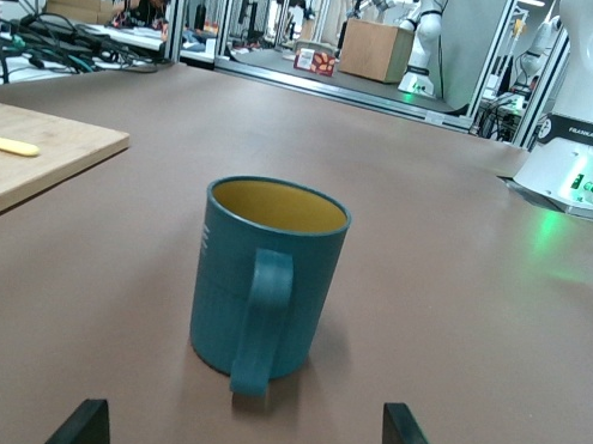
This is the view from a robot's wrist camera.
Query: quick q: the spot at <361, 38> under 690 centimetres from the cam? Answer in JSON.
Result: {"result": true}
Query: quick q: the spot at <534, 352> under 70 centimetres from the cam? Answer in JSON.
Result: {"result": true}
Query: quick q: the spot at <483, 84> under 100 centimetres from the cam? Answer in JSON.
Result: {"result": false}
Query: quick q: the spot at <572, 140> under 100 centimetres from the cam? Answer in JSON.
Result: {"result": true}
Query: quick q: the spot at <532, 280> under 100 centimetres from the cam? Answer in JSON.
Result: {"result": true}
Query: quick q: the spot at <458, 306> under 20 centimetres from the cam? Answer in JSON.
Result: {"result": false}
